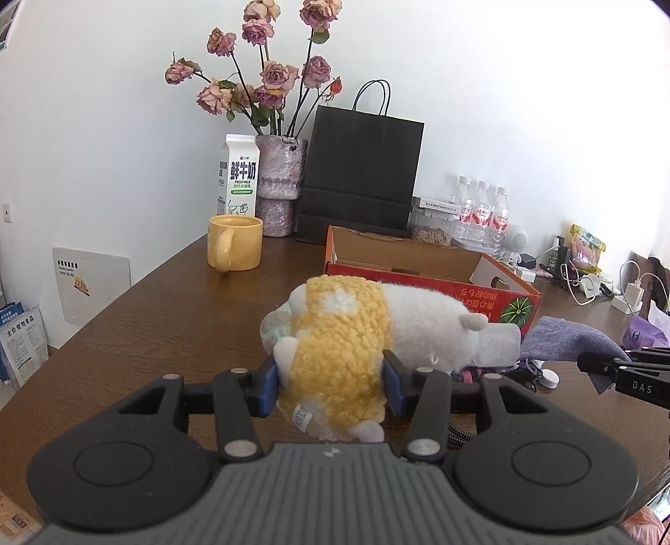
- From where this photo was taken, how far away is the point at 276,420?
- 22.9 cm
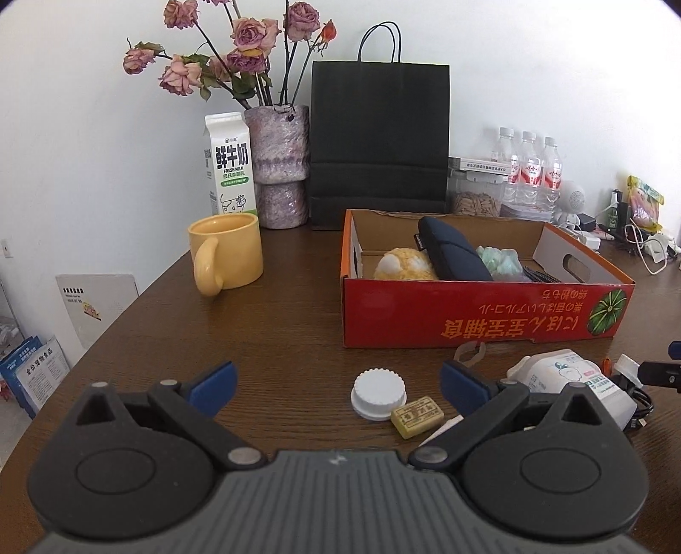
- From where this photo was taken, how far away is the point at 88,163?
- 64.9 cm
